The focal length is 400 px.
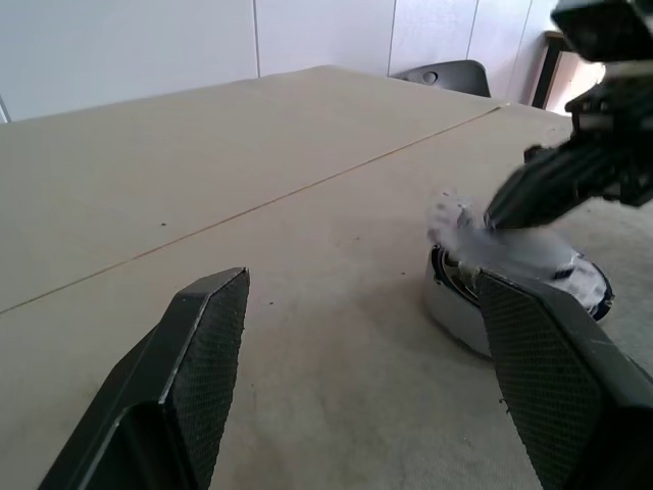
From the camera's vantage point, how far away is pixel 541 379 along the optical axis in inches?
2.87

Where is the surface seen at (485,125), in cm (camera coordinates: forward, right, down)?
(52.9, 21.0, -16.2)

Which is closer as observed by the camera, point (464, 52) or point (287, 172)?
point (287, 172)

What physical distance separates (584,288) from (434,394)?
0.088m

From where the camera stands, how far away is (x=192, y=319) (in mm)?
70

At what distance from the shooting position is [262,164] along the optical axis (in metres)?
0.396

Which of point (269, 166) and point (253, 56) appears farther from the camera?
point (253, 56)

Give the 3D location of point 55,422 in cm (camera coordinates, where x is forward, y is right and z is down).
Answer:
(16.6, -11.5, 7.5)

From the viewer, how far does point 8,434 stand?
0.161 meters

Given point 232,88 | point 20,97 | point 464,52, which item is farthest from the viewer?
point 464,52

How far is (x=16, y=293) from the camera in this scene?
0.762 feet

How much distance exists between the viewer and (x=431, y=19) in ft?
3.283

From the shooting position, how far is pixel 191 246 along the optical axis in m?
0.277

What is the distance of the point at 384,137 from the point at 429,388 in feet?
1.153

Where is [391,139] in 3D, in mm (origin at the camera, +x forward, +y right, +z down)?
(469, 75, -126)

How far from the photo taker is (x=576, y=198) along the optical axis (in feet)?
0.632

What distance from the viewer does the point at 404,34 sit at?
37.56 inches

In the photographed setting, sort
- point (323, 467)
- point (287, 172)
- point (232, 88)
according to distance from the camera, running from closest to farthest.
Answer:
point (323, 467) → point (287, 172) → point (232, 88)

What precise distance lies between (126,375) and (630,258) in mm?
318

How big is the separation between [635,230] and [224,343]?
33.8 cm

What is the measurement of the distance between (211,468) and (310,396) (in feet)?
0.363

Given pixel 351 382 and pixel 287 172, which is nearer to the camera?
pixel 351 382

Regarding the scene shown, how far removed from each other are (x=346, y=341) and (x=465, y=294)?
0.212 ft
